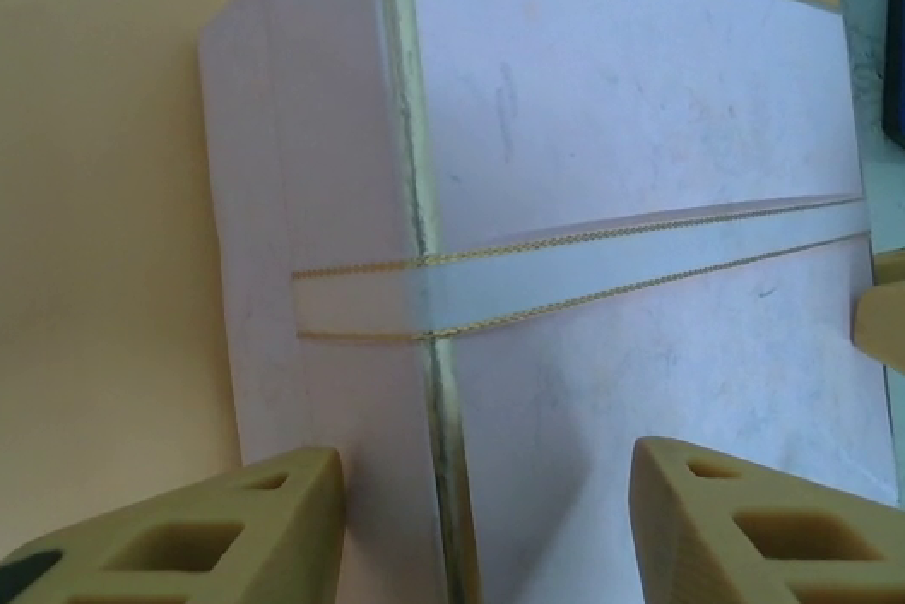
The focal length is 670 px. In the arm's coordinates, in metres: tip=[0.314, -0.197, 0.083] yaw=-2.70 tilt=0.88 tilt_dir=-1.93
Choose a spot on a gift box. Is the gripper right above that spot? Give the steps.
Gift box: pixel (543, 218)
Going straight down, the gripper lands at: (482, 470)
Gap right in the picture: about 0.000 m
Gap up in the picture: about 0.035 m
Picture right, in the arm's axes = (cos(yaw), sin(yaw)) = (cos(-2.70), sin(-2.70)) = (-0.904, -0.427)
Picture up, in the arm's axes = (-sin(yaw), cos(yaw)) = (0.427, -0.904)
Move = gap right * picture right + gap up * picture up = 0.000 * (-0.904, -0.427) + 0.035 * (0.427, -0.904) = (0.015, -0.032) m
Goal = tip + move = (0.314, -0.197) + (0.015, -0.032) = (0.329, -0.229) m
Length of the move = sqrt(0.015^2 + (-0.032)^2) = 0.035 m
Lined up (within 0.02 m)? 0.035 >= 0.02, so no
